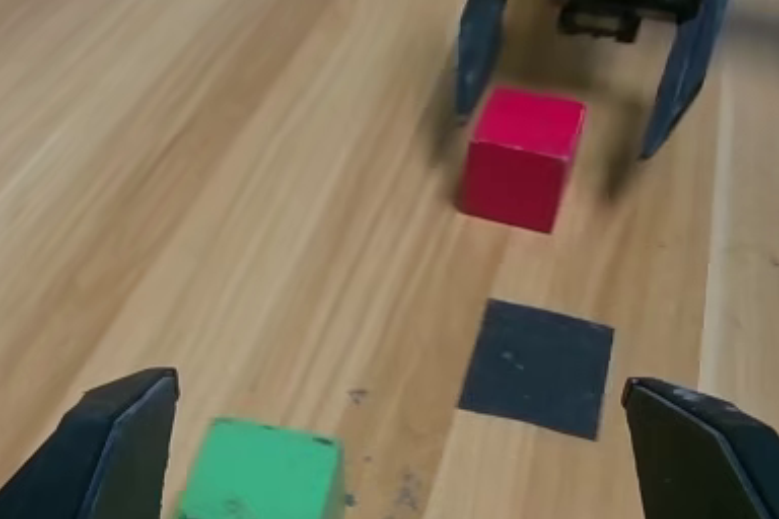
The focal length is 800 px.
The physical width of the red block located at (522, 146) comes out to 4.1 cm.
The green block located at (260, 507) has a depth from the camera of 21.6 cm.
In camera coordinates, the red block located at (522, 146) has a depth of 31.2 cm.
